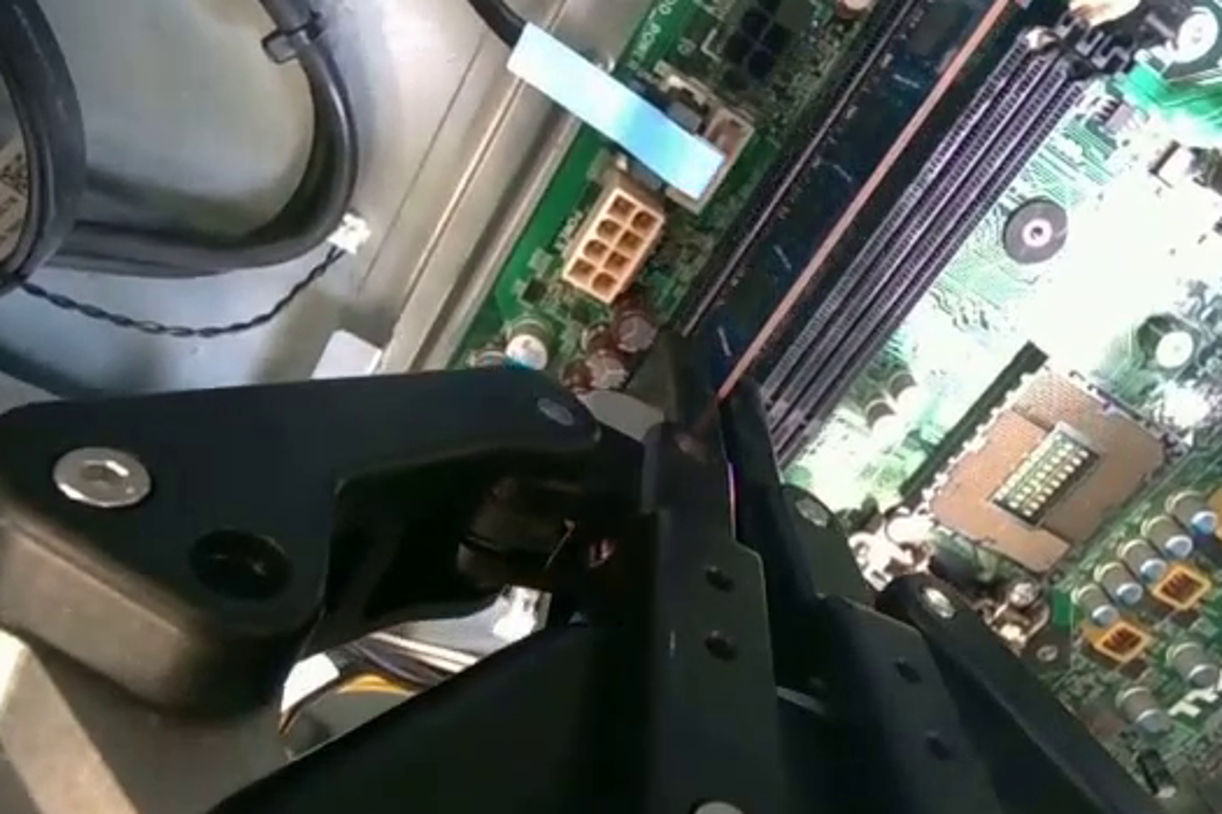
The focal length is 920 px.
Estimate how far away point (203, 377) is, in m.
0.186
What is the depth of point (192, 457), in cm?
7.5
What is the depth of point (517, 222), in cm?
16.8
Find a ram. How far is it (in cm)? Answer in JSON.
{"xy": [871, 182], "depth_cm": 13.8}
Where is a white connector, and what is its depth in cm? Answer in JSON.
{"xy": [617, 243], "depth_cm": 15.3}
